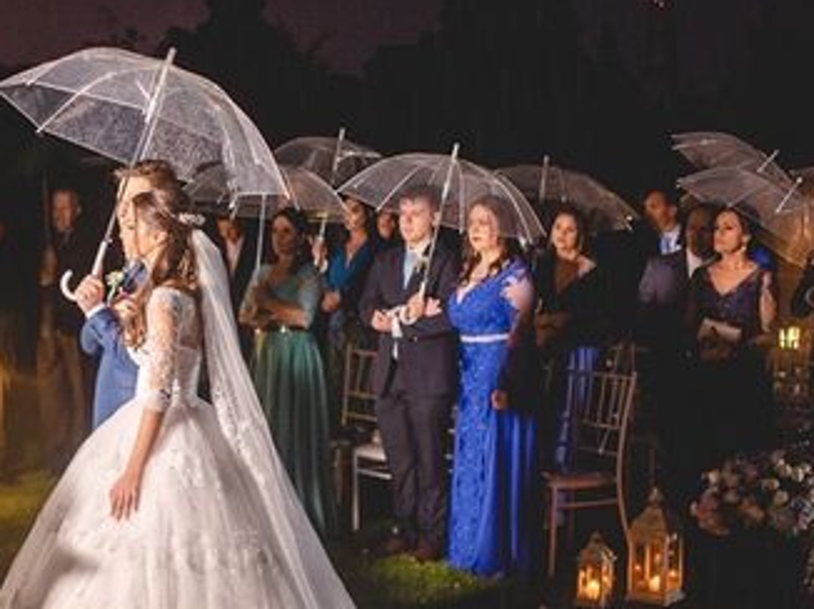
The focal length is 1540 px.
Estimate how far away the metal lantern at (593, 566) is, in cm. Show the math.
Opposite edges: (597, 532), (591, 608)
Actual size ≈ 39.1 cm
Size in pixels = √((597 − 591)² + (608 − 532)²) = 76 px
Depth = focal length × actual size ÷ size in pixels = 1540 × 39.1 ÷ 76 = 792.3 cm
